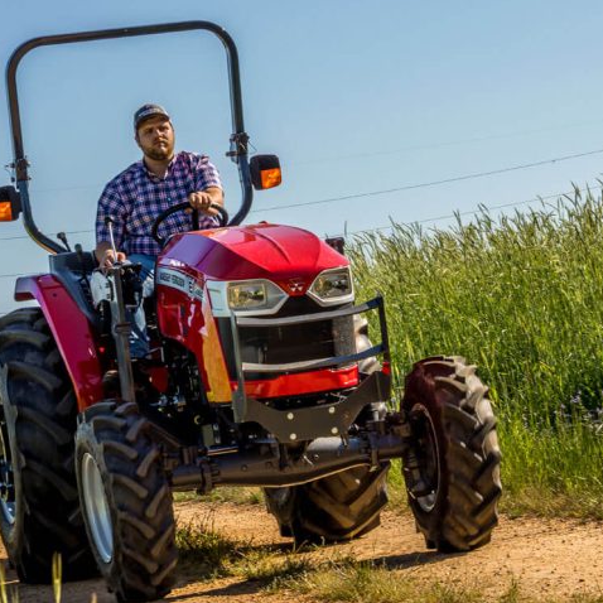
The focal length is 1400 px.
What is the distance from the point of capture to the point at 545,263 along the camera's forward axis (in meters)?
10.1

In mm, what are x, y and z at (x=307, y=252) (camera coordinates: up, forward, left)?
(215, 6167, -25)

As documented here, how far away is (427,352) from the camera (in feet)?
34.2

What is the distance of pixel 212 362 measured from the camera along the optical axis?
611cm

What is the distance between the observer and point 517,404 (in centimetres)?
896

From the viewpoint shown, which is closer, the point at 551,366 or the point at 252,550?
the point at 252,550

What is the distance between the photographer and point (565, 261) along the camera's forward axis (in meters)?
9.98

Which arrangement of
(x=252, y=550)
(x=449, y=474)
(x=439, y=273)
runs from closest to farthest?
1. (x=449, y=474)
2. (x=252, y=550)
3. (x=439, y=273)

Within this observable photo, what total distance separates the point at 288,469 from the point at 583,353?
3323 millimetres

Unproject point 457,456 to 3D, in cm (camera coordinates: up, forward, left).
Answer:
(-67, 609, -68)

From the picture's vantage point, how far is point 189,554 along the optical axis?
738 cm

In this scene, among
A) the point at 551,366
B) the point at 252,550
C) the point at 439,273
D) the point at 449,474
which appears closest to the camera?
the point at 449,474

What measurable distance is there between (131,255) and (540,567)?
2631mm

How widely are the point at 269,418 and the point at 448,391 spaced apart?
84 cm

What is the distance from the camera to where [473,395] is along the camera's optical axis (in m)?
6.21

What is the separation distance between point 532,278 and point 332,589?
15.6 ft

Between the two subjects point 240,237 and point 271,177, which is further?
point 271,177

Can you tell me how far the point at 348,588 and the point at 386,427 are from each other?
0.91 meters

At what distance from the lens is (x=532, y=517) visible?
292 inches

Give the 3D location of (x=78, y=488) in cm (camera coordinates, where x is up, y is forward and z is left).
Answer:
(-86, 640, 102)

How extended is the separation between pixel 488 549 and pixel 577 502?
3.57 ft

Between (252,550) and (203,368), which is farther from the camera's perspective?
(252,550)

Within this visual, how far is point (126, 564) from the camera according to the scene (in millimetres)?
5824
